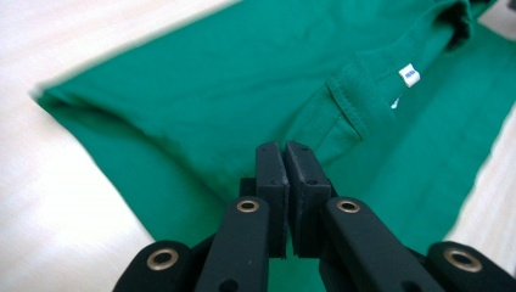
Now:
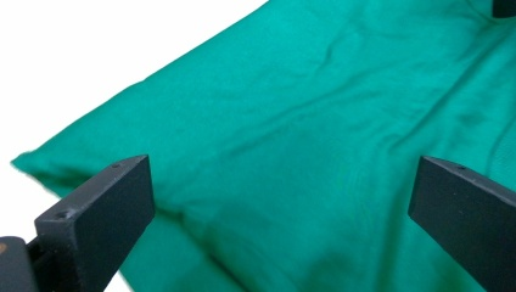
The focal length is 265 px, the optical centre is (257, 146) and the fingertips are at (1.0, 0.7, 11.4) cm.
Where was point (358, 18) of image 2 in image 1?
[335, 10]
